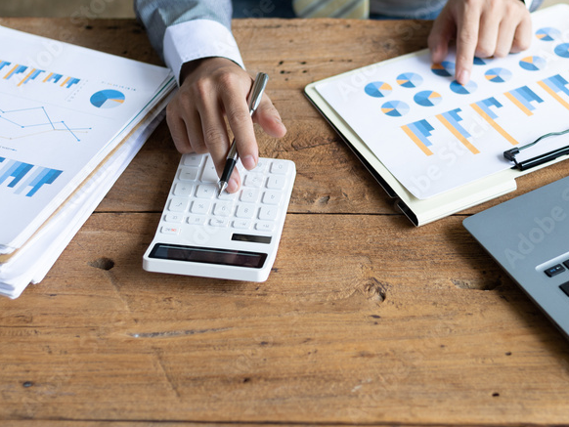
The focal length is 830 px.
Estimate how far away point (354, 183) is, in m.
0.646
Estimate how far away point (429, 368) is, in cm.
53.1
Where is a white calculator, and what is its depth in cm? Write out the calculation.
Pixel: (222, 222)
Opposite edges: (144, 263), (294, 179)
Size in the image = sqrt((294 - 144)^2 + (263 - 179)^2) = 172 px
True size: about 12.3 cm
Distance from the camera = focal length * true size / size in the image = 830 * 12.3 / 172 = 59.4 cm
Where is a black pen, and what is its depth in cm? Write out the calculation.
Pixel: (233, 148)
Opposite edges: (219, 193), (264, 72)
Size in the image = sqrt((264 - 219)^2 + (193 - 72)^2) = 129 px
True size: about 10.3 cm
Distance from the camera = focal length * true size / size in the image = 830 * 10.3 / 129 = 66.3 cm
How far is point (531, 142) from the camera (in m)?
0.651
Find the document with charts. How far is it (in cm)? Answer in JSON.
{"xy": [494, 110], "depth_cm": 67.9}
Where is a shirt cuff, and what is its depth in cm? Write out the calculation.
Pixel: (198, 43)
Opposite edges: (163, 46), (237, 43)
Size in the image = sqrt((237 - 163)^2 + (46 - 43)^2) = 74 px
True size: about 6.3 cm
Distance from the camera = focal length * true size / size in the image = 830 * 6.3 / 74 = 70.7 cm
